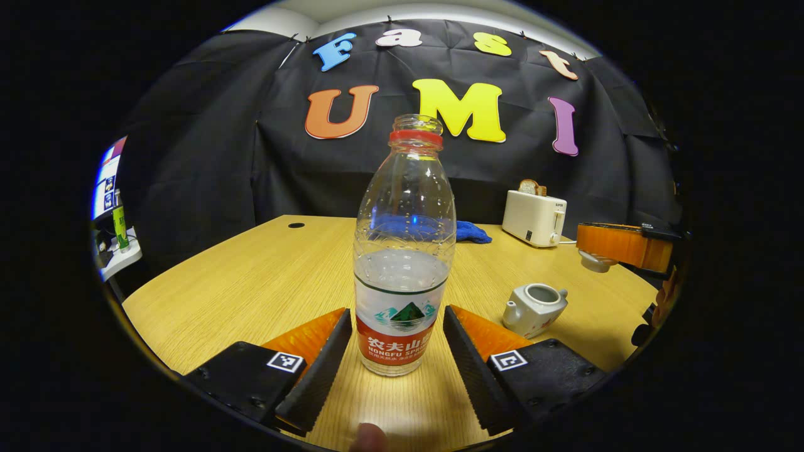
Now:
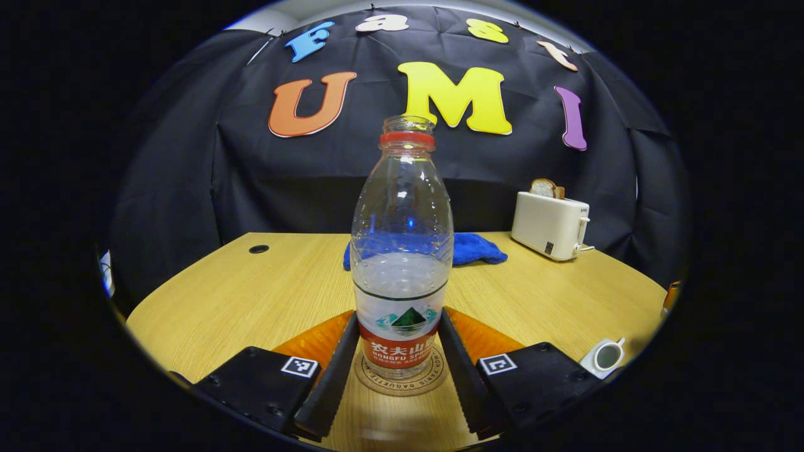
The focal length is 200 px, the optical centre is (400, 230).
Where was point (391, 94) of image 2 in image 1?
[406, 106]
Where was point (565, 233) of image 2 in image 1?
[543, 223]
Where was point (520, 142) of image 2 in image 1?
[512, 149]
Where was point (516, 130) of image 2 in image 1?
[509, 138]
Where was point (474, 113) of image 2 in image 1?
[474, 124]
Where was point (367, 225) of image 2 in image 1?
moved
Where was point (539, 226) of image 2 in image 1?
[522, 218]
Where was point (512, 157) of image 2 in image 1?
[504, 161]
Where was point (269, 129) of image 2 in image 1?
[306, 131]
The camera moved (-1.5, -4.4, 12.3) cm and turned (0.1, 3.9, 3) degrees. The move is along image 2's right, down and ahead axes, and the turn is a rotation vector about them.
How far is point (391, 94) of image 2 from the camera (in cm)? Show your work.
Same point in image 1: (406, 106)
Lens distortion: too large to triangulate
Depth ≈ 39.6 cm
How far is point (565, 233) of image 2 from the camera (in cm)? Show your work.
Same point in image 1: (543, 223)
Lens distortion: too large to triangulate
Depth ≈ 29.3 cm
